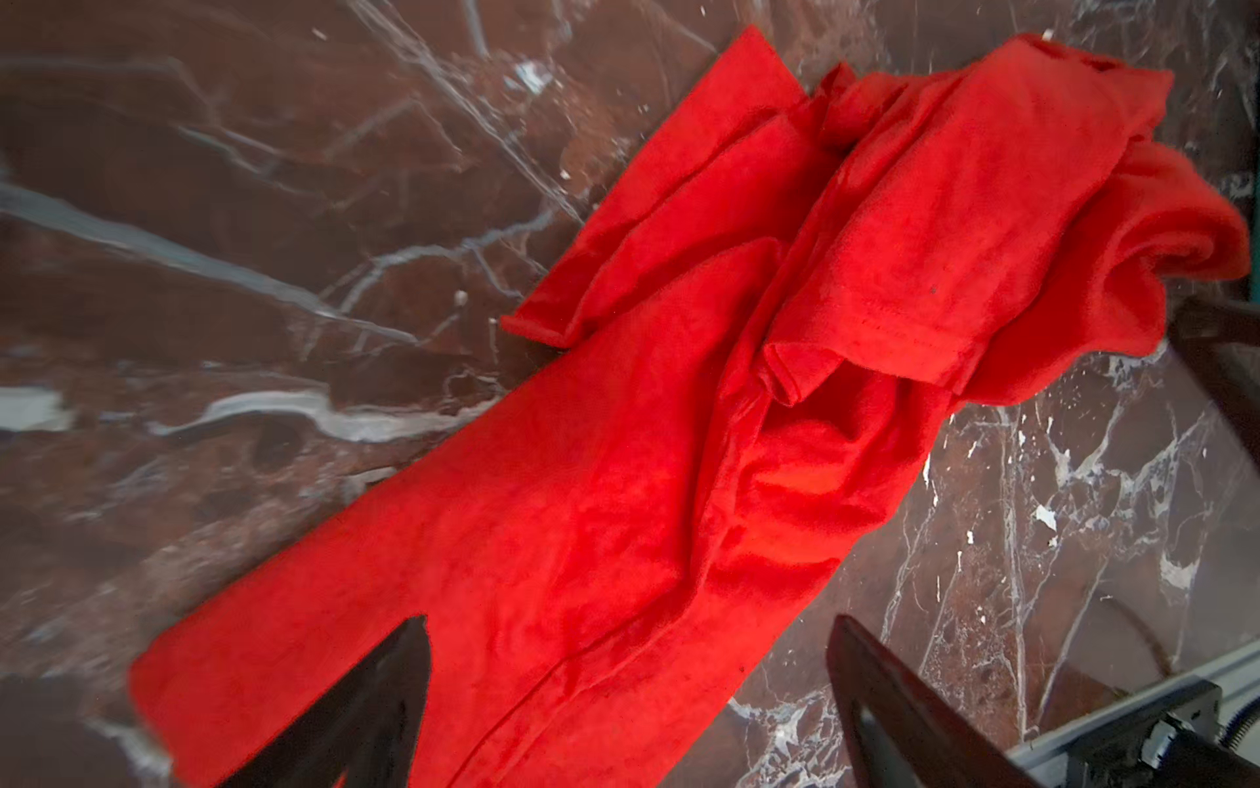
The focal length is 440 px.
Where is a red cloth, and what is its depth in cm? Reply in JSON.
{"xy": [846, 261], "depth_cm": 15.5}
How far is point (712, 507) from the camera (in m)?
0.178
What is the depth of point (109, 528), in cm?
13.1
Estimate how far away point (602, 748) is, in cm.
19.0
